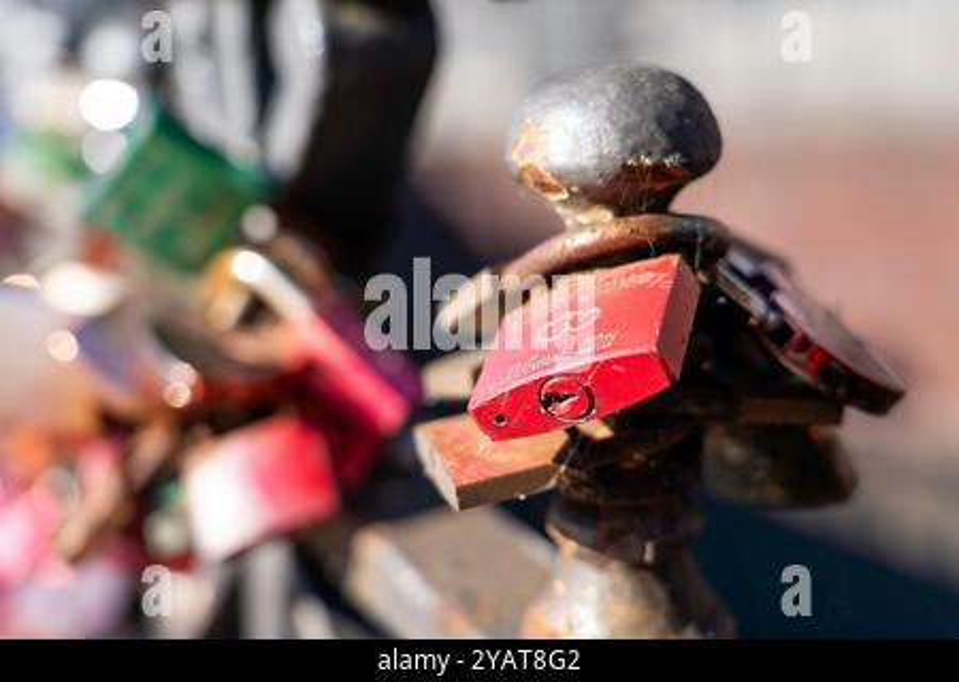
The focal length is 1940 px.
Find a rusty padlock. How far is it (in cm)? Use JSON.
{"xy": [806, 333], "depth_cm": 36.3}
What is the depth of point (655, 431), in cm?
37.1
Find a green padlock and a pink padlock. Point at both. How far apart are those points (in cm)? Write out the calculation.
Green padlock: at (173, 195), depth ~ 55.6 cm
Pink padlock: at (258, 484), depth ~ 51.4 cm
Gap across the image ~ 8.5 cm
Depth gap = 55.6 - 51.4 = 4.2 cm
Distance = sqrt(gap across the image**2 + depth gap**2) = sqrt(8.5**2 + 4.2**2) = 9.5 cm
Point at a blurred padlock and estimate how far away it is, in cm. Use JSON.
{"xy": [324, 367], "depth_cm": 52.8}
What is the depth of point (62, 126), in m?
0.68
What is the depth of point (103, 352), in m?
0.51
